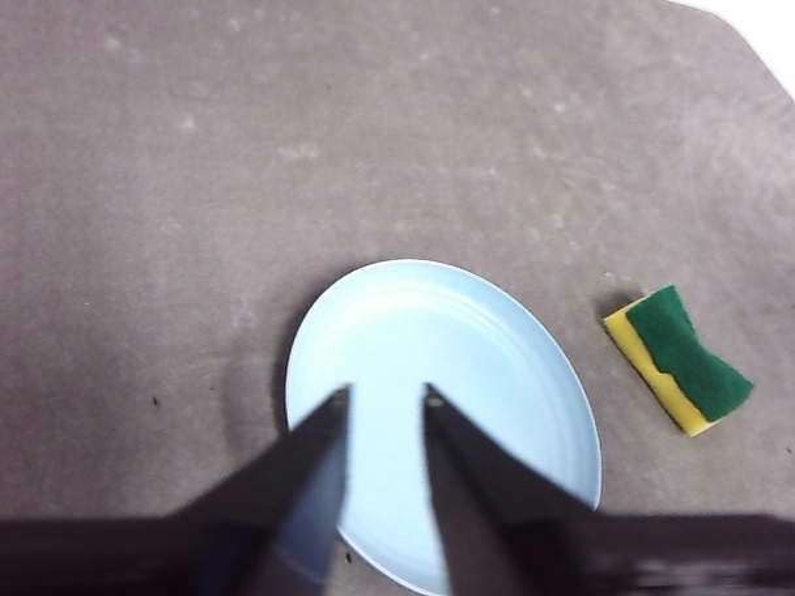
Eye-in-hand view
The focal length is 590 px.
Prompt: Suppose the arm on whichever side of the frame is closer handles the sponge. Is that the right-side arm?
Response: yes

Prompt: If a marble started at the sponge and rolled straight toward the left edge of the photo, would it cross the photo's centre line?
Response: yes

